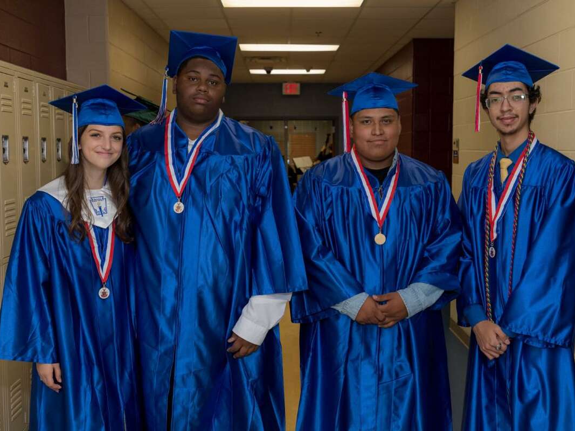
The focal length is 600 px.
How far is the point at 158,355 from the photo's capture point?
6.34 feet

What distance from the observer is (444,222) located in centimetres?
221

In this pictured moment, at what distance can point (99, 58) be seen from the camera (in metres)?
4.70

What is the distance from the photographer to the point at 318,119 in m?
12.2

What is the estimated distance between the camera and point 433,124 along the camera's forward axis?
7.01 m

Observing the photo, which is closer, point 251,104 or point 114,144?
point 114,144

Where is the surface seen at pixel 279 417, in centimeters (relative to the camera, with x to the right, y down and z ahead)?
(-3, 73, 214)

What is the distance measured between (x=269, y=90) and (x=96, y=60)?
7337mm

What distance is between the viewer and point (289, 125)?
1319cm

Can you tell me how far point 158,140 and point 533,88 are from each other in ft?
4.49

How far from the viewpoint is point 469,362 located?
2337 mm

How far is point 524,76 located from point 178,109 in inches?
49.6

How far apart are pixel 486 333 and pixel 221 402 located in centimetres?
95

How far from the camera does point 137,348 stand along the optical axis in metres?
2.02

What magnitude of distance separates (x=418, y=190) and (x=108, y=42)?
344 centimetres

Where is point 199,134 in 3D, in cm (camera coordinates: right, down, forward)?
(-30, -28, 205)

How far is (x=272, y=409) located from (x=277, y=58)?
7.24 meters

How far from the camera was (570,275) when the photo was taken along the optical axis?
2070 millimetres

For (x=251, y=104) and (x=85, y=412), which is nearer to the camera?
(x=85, y=412)

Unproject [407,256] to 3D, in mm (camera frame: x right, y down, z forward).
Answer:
(433, 147, 2166)

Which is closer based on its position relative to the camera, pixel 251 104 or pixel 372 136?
pixel 372 136
